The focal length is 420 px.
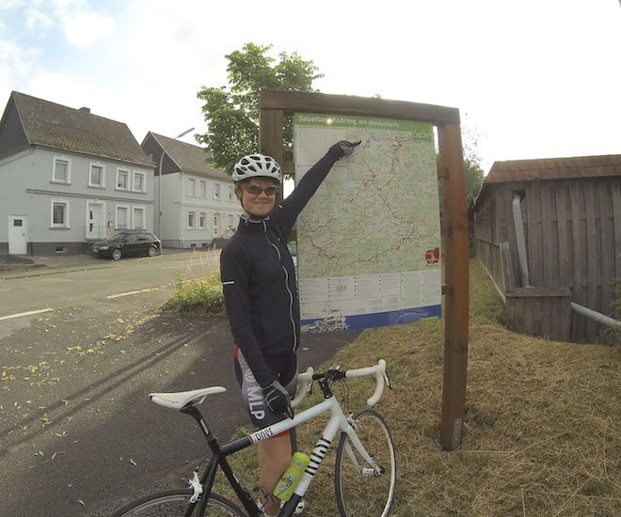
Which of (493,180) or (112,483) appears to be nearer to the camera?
(112,483)

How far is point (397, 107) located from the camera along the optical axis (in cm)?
300

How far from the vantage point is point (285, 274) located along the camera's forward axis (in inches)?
89.0

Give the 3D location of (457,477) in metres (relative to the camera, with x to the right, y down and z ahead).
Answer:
(1.04, 1.55, 2.95)

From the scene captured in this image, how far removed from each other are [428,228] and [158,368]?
414cm

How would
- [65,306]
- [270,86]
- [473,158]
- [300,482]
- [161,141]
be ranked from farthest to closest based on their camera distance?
[161,141] > [473,158] > [270,86] > [65,306] > [300,482]

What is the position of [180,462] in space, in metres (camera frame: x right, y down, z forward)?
(-1.06, 1.66, 3.39)

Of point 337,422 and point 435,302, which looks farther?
point 435,302

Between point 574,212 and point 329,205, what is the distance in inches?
229

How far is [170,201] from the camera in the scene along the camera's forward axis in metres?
35.9

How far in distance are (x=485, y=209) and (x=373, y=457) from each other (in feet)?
32.5

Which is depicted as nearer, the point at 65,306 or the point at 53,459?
the point at 53,459

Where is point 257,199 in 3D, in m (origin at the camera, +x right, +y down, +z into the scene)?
(-0.29, -0.32, 2.27)

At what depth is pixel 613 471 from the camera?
2.79 m

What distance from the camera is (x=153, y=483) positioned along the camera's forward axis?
10.2ft

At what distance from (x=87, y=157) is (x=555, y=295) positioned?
2913 centimetres

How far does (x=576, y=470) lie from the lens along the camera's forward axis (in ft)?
9.24

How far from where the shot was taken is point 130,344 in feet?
21.6

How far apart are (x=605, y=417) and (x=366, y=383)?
214 cm

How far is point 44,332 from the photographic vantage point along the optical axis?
7.14 metres

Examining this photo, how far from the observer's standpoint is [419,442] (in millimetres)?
3385

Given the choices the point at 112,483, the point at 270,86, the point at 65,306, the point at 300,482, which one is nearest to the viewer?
the point at 300,482

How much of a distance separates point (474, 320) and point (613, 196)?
3186mm
